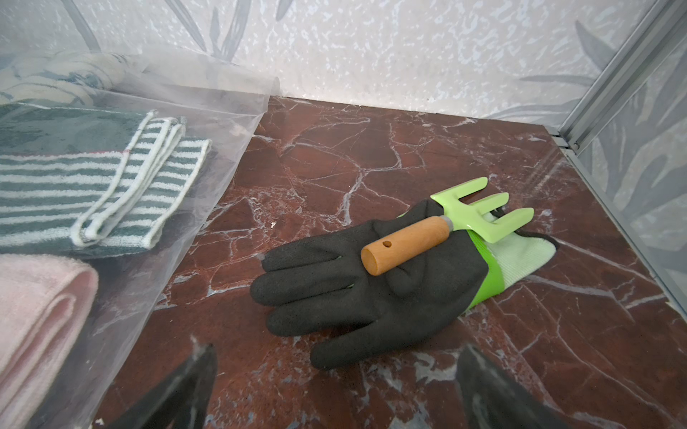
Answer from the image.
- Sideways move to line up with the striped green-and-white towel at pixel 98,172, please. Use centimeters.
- It comes to 22.7 cm left.
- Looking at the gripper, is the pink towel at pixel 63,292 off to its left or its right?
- left
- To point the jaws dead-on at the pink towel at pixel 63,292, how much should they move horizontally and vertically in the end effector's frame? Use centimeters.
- The gripper should go 18.0 cm left and 2.4 cm down.
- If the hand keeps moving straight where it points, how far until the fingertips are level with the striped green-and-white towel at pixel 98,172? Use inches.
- Around 6.2 in to go.
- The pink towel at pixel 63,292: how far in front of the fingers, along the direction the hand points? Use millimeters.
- Around 56 mm to go.
